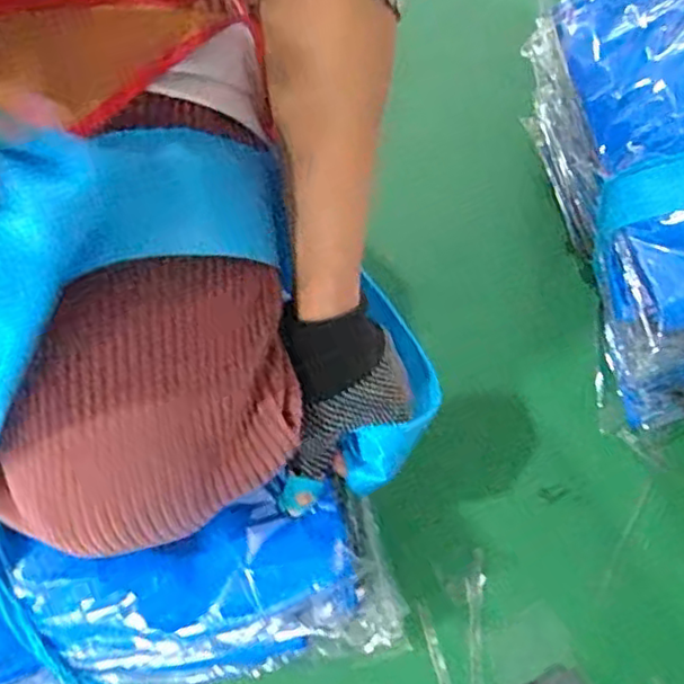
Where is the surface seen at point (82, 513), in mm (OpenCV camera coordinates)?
(-123, 81, 370)

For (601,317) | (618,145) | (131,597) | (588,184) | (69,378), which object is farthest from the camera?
(601,317)

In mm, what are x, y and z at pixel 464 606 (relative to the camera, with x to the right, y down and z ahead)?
(101, 207, 566)

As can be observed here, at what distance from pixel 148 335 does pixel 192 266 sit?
41 mm

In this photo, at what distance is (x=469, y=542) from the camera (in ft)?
1.905

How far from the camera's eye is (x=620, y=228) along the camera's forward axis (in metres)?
0.486

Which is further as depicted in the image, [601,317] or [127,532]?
[601,317]

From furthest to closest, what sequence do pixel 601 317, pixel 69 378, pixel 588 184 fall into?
pixel 601 317 > pixel 588 184 > pixel 69 378

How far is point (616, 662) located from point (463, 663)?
0.393 ft

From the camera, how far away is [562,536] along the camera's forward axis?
578 mm

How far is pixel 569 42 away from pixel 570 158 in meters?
0.098

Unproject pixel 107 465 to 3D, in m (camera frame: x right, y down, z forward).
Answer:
(-0.112, 0.059, 0.373)

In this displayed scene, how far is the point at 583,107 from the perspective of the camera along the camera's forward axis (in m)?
0.509

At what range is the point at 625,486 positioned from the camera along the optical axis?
585 millimetres

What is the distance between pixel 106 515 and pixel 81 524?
1.1 centimetres

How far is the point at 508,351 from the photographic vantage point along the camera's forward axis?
0.714 metres

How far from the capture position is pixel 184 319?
14.73 inches

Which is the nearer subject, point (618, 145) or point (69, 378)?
point (69, 378)

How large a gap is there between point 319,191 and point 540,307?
38.7 centimetres

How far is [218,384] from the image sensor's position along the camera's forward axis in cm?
37.7

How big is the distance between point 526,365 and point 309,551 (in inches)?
14.02

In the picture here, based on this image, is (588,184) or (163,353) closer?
(163,353)

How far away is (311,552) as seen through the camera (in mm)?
412
